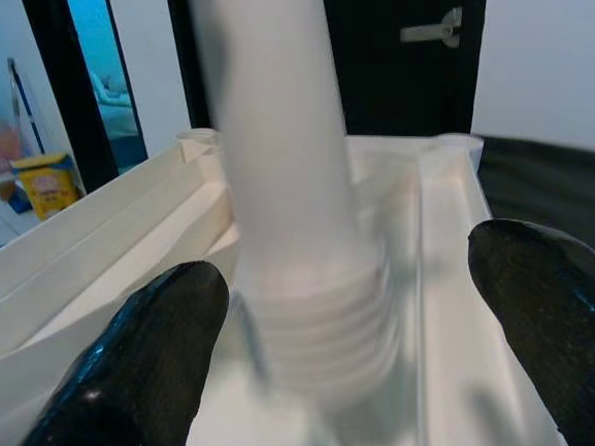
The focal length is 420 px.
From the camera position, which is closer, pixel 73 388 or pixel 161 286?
pixel 73 388

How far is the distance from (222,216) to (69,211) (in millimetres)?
123

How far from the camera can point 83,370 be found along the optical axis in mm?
63

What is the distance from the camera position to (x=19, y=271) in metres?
0.28

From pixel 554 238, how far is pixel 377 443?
138 mm

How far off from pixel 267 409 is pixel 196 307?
0.12 meters

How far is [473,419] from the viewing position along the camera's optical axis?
0.604ft

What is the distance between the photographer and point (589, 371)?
0.06m

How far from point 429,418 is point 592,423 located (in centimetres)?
14.0

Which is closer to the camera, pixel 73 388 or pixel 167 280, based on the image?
pixel 73 388

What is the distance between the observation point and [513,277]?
0.269 feet

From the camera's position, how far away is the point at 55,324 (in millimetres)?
244

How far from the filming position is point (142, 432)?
6.3 centimetres

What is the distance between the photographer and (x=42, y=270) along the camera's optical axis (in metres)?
0.27

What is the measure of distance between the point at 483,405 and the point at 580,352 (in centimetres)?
14.6

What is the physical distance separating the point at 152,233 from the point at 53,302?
4.17 inches

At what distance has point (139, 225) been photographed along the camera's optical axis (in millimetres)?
349

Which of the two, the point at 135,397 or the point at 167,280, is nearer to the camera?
the point at 135,397

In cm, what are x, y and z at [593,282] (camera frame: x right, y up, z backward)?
(4.7, -1.0, -6.6)

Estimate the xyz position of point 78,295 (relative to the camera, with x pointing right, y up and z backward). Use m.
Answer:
(-0.138, -0.045, -0.268)

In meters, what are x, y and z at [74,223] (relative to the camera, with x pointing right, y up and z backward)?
(-0.173, 0.000, -0.330)
